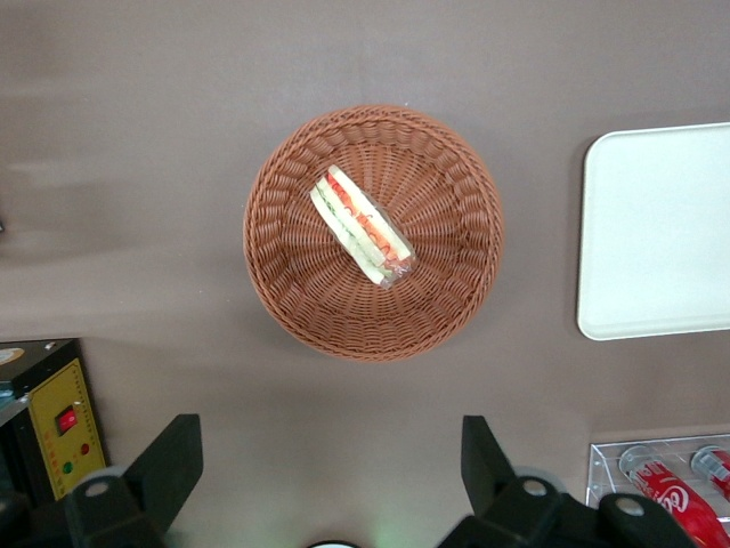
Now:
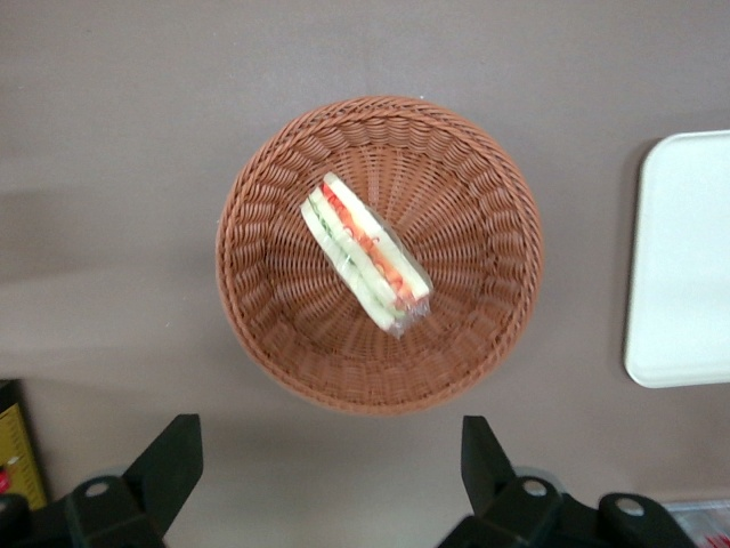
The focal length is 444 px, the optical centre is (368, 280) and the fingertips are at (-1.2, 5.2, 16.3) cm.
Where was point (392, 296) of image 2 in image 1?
[382, 258]
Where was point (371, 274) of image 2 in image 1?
[366, 242]
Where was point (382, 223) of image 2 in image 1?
[375, 204]
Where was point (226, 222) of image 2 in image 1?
[251, 204]
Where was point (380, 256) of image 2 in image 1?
[373, 229]
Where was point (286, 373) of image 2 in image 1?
[299, 327]
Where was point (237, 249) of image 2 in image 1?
[260, 227]
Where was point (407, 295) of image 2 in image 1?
[394, 257]
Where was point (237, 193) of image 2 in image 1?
[261, 182]
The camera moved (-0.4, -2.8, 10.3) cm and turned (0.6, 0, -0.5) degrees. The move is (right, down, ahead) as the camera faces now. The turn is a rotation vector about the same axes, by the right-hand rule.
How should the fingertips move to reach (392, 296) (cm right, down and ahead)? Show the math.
In image 1: (382, 258)
Lens distortion: small
Without the rotation = (382, 258) rotated by (-0.6, 0, 0.5) degrees = (382, 263)
Shift in y = 263 - 296 = -33 px
Pixels from centre = 263 - 280 = -17 px
Depth = (focal length * move down - pixels from centre * move ahead) / shift = (444 * (-2.8) - (-17) * 10.3) / (-33) = (-1243.2 - (-175.1)) / (-33) = -1068.1 / (-33) = 32.4 cm
Right of the camera = (x - centre x) * depth / focal length = (392 - 368) * 32.4 / 444 = 1.8 cm
Down from the camera = (y - centre y) * depth / focal length = (296 - 280) * 32.4 / 444 = 1.2 cm
From the fingertips = (right, down, depth) - fingertips = (1.8, 1.2, 32.4) - (-1.2, 5.2, 16.3) = (3.0, -4.0, 16.1) cm
Is that point where the fingertips would close? no
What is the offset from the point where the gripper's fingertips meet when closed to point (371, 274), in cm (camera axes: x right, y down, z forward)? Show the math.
In image 1: (366, 242)
Lens distortion: small
Without the rotation = (366, 242) rotated by (-0.6, 0, 0.5) degrees = (366, 247)
Shift in y = 247 - 274 = -27 px
Pixels from centre = 247 - 280 = -33 px
Depth = (focal length * move down - pixels from centre * move ahead) / shift = (444 * (-2.8) - (-33) * 10.3) / (-27) = (-1243.2 - (-339.9)) / (-27) = -903.3 / (-27) = 33.5 cm
Right of the camera = (x - centre x) * depth / focal length = (371 - 368) * 33.5 / 444 = 0.2 cm
Down from the camera = (y - centre y) * depth / focal length = (274 - 280) * 33.5 / 444 = -0.5 cm
From the fingertips = (right, down, depth) - fingertips = (0.2, -0.5, 33.5) - (-1.2, 5.2, 16.3) = (1.4, -5.7, 17.2) cm
Is that point where the fingertips would close? no
